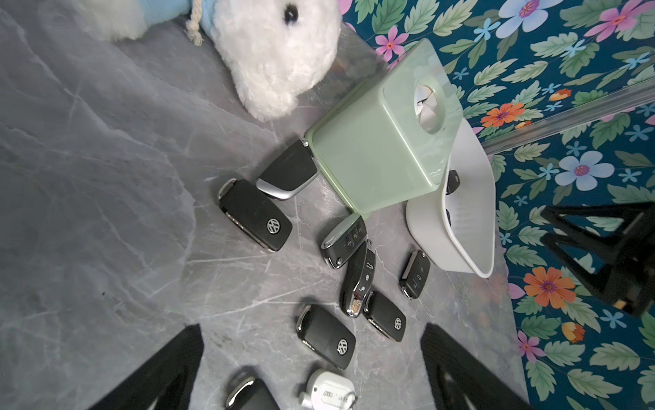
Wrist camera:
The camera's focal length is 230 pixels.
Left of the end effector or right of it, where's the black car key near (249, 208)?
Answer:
left
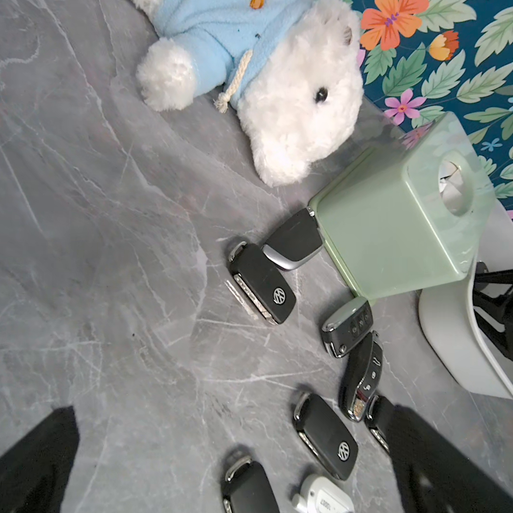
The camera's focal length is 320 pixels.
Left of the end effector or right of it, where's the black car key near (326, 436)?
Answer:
right
